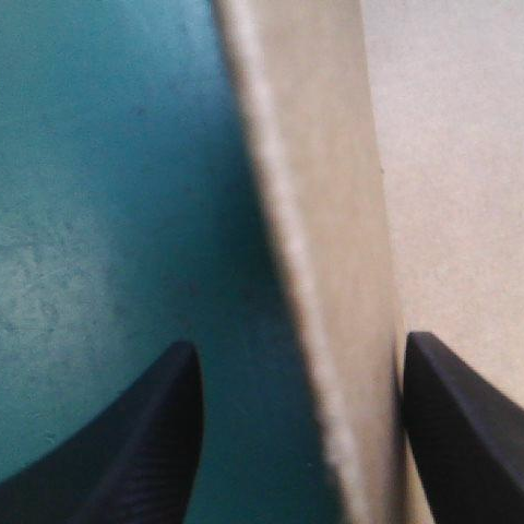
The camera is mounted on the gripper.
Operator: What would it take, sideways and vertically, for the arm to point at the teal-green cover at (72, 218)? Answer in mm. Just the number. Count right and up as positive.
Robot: (-75, 14)
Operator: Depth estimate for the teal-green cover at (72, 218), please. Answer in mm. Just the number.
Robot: 179
